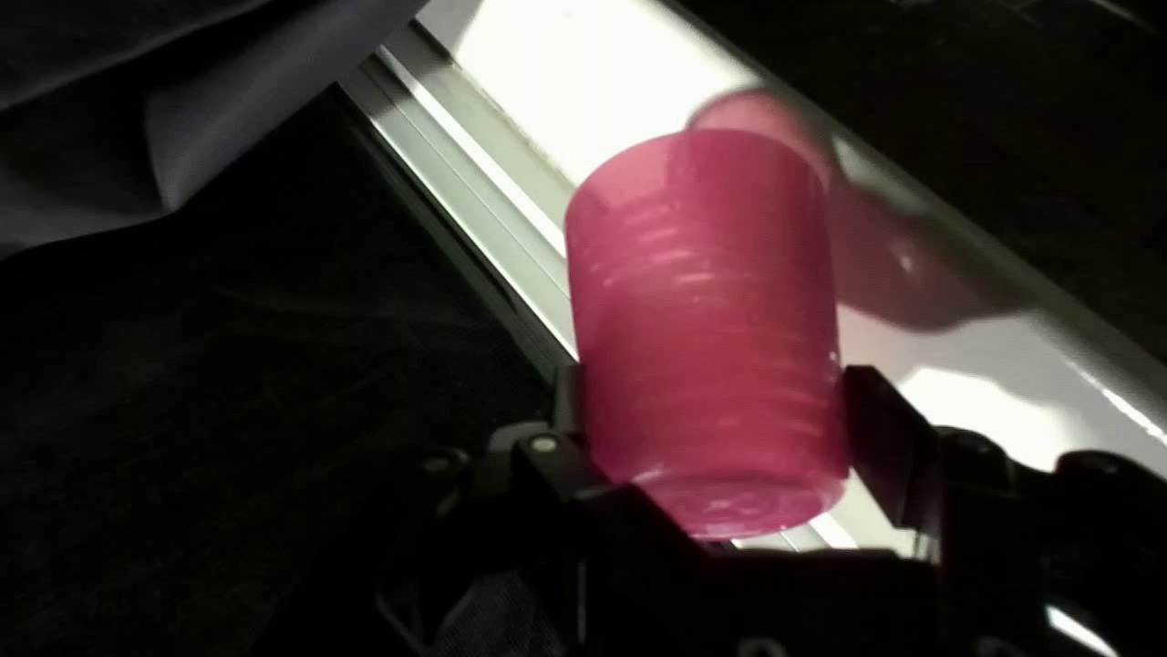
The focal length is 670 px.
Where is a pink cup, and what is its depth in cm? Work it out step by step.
Pixel: (698, 252)
Opposite edges: (578, 344), (835, 324)
Apparent size = √((835 - 578)² + (344 - 324)²) = 258 px
Real size ≈ 6.0 cm
Distance = focal length × real size / apparent size = 670 × 6.0 / 258 = 15.6 cm
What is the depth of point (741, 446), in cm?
13.4
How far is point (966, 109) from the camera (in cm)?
24.4
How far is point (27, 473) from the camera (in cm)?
28.1
